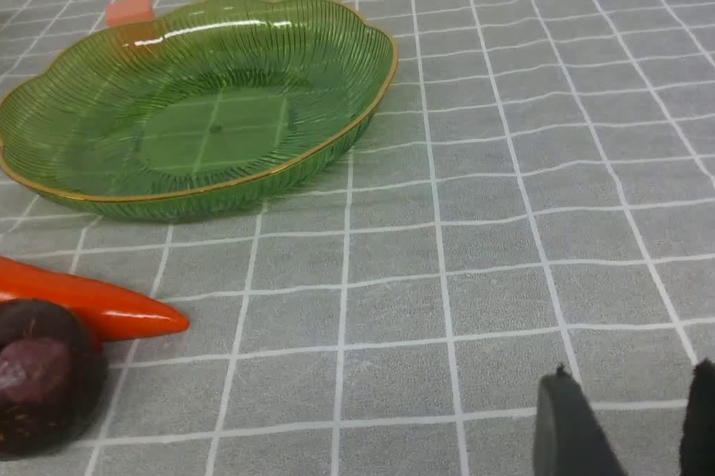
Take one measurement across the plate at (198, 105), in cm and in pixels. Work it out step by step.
Actual span ≈ 23.4 cm
Edges: (0, 168), (397, 53)
Span in the image = √((397 − 0)² + (168 − 53)²) = 413 px
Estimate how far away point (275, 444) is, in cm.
25.0
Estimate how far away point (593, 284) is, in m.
0.292
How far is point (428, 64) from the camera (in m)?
0.468
